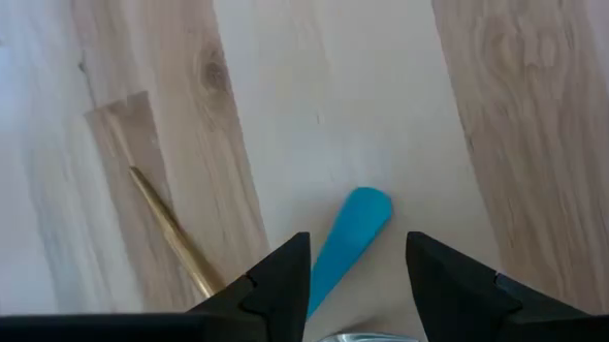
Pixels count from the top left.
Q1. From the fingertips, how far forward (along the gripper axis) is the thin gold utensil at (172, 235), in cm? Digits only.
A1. 4.0

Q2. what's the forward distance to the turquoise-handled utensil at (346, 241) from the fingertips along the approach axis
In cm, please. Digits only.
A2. 1.3

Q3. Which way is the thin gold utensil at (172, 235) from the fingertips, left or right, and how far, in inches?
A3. left: 3.2

